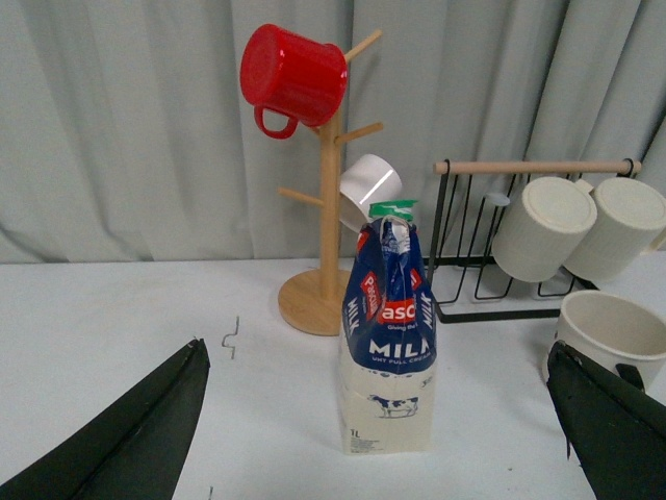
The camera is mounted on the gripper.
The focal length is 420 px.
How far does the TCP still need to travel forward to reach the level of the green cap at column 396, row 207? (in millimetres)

180

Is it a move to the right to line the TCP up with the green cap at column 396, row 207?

Yes.

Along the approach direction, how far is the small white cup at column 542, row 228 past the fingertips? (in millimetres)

288

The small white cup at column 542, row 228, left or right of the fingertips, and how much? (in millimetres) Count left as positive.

-197

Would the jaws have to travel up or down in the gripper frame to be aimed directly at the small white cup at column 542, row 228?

down

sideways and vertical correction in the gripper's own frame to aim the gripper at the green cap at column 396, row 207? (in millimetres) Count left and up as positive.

(-34, -42)

